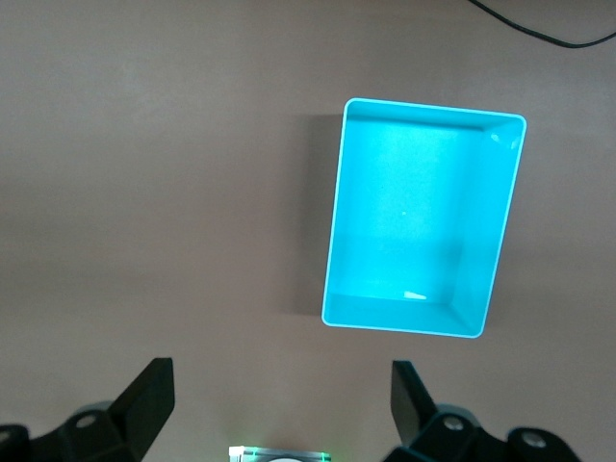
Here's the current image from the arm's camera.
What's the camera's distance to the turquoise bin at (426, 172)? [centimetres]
59.5
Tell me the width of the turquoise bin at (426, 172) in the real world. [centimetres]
25.2
